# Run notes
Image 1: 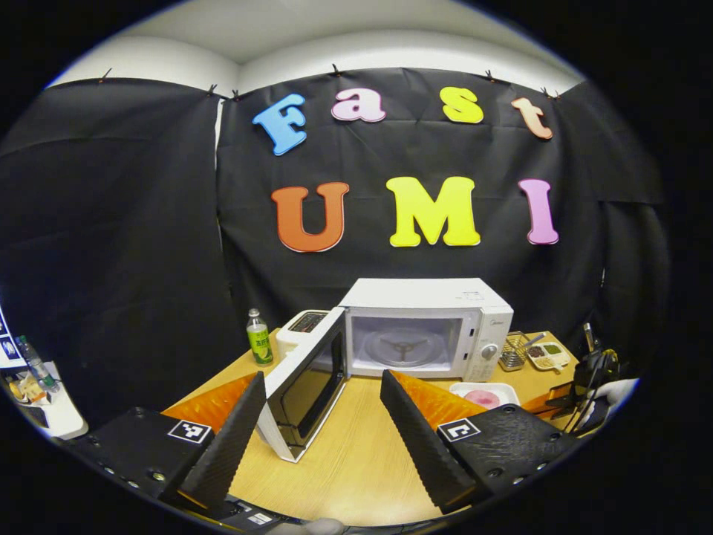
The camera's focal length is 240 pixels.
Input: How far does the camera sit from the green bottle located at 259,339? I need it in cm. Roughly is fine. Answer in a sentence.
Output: I'd say 56 cm.
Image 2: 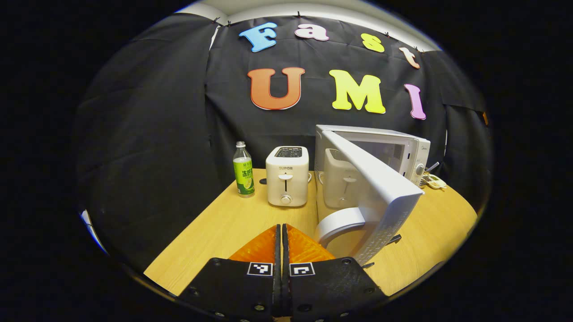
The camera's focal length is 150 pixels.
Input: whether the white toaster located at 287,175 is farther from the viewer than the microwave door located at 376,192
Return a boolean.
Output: True
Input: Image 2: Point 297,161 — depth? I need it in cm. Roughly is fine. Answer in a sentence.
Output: Its depth is about 35 cm.
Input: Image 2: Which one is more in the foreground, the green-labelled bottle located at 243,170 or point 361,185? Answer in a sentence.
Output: I'd say point 361,185.
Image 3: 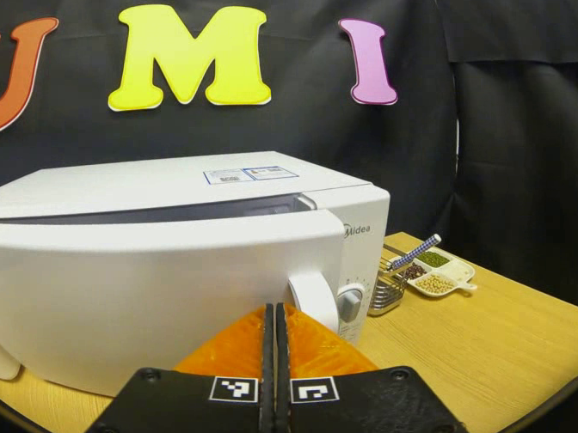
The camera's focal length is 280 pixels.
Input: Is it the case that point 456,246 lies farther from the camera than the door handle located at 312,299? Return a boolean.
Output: True
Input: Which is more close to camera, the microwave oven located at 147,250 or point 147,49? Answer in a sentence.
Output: The microwave oven located at 147,250 is closest.
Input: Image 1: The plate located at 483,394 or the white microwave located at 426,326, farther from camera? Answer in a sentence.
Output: It would be the white microwave.
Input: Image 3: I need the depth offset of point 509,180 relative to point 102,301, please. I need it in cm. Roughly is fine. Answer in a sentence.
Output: The gap is 56 cm.
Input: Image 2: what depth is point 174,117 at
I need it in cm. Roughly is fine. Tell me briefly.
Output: Roughly 46 cm from the viewpoint.
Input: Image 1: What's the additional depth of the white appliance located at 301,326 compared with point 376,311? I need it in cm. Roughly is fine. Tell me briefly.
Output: Close to 8 cm.
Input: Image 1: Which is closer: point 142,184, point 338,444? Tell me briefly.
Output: Point 338,444, I think.
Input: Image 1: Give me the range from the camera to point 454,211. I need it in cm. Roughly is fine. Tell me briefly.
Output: 77 cm, roughly.
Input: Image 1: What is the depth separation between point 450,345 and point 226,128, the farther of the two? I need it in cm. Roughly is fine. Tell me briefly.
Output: Estimated 25 cm.
